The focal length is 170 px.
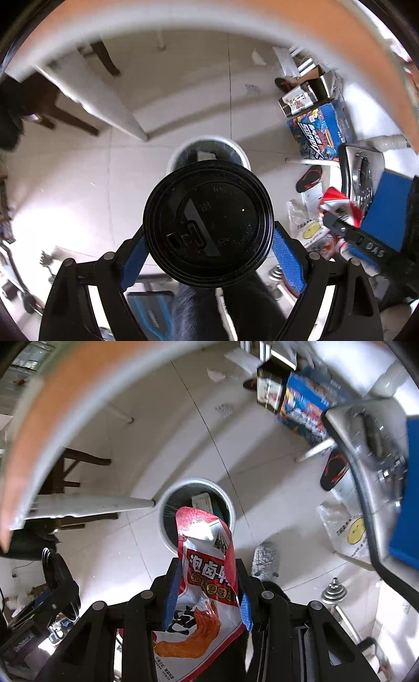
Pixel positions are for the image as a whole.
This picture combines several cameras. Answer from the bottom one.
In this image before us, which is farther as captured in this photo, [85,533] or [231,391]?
[85,533]

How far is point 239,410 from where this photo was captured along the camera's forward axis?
0.699 m

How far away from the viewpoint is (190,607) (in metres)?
0.094

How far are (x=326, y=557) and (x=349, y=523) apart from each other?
20.9cm

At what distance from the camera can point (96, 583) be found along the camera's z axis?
0.968 m

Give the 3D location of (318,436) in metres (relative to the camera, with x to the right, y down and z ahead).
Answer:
(0.435, -0.307, 0.511)

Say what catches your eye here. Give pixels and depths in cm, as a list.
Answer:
- trash bin [167,509]: 54.3 cm
- pale flat box [201,501]: 61.5 cm
- snack bag [205,580]: 10.1 cm
- white table leg [94,504]: 41.7 cm

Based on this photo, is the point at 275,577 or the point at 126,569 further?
the point at 126,569

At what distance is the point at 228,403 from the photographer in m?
0.709

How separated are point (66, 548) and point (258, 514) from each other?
1.573m

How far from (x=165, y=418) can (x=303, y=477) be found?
2.481 ft

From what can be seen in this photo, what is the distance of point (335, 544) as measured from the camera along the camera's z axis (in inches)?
22.17

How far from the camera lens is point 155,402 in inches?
31.56

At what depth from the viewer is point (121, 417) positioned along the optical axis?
754 mm

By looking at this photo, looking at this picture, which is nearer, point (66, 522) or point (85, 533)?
point (66, 522)

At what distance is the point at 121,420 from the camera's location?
862mm

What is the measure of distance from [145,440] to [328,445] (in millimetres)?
851

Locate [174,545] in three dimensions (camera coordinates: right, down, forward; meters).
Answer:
(-0.110, 0.108, 0.515)
